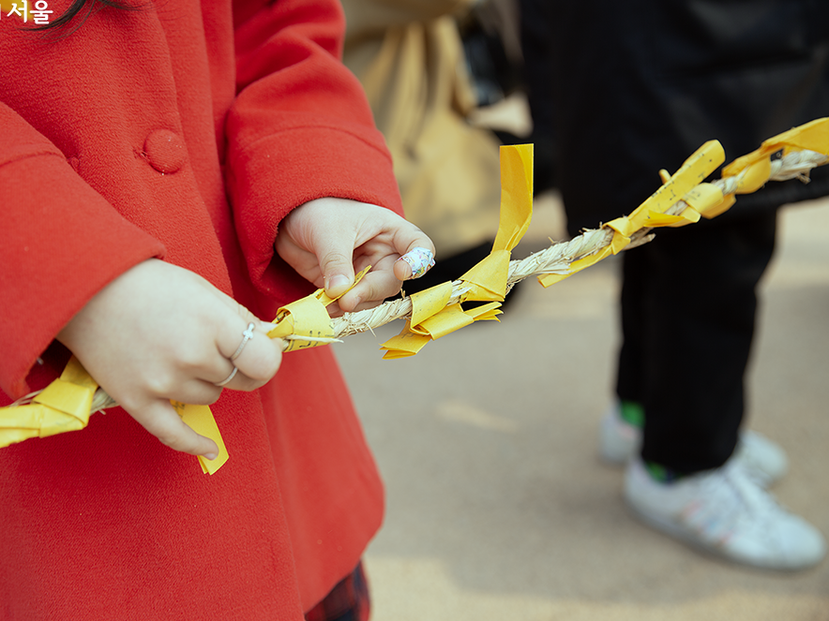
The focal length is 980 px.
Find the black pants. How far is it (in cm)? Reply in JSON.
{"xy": [693, 335], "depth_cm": 113.1}
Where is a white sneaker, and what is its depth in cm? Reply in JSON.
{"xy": [725, 517], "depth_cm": 118.5}
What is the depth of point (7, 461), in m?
0.596
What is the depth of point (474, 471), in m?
1.402
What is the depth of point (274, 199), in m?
0.630
